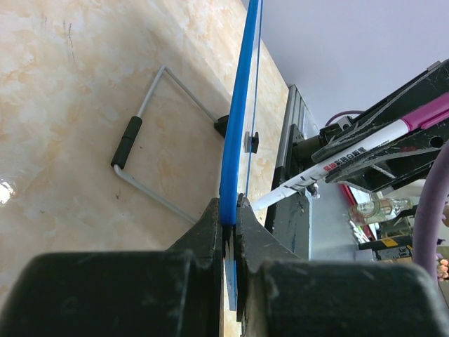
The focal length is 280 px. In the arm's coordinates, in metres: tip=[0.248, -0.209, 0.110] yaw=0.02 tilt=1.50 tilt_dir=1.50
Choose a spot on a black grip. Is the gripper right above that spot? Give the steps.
Black grip: at (122, 152)
Where the gripper would land: (122, 241)
Offset right in the image ≈ -0.021 m
Offset up in the image ≈ 0.068 m
Image right, in the arm's axes = (cos(yaw), sin(yaw)) = (cos(0.02), sin(0.02)) = (1.000, 0.020)
Image up, in the arm's axes = (-sin(yaw), cos(yaw)) = (-0.020, 1.000)
Move = offset right × image right + offset up × image up = -0.021 × (1.000, 0.020) + 0.068 × (-0.020, 1.000) = (-0.022, 0.068) m
New position = tip + move = (0.248, -0.209) + (-0.022, 0.068) = (0.226, -0.141) m
Distance to move = √((-0.022)² + 0.068²) = 0.071 m
Lined up (within 0.02 m)? 0.071 ≥ 0.02, so no
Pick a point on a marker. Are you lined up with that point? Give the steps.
Marker: at (433, 112)
Where the gripper would land: (122, 241)
Offset right in the image ≈ 0.078 m
Offset up in the image ≈ 0.062 m
Image right, in the arm's axes = (cos(yaw), sin(yaw)) = (cos(0.02), sin(0.02)) = (1.000, 0.020)
Image up, in the arm's axes = (-sin(yaw), cos(yaw)) = (-0.020, 1.000)
Move = offset right × image right + offset up × image up = 0.078 × (1.000, 0.020) + 0.062 × (-0.020, 1.000) = (0.077, 0.064) m
New position = tip + move = (0.248, -0.209) + (0.077, 0.064) = (0.325, -0.145) m
Distance to move = √(0.077² + 0.064²) = 0.100 m
Lined up (within 0.02 m)? 0.100 ≥ 0.02, so no
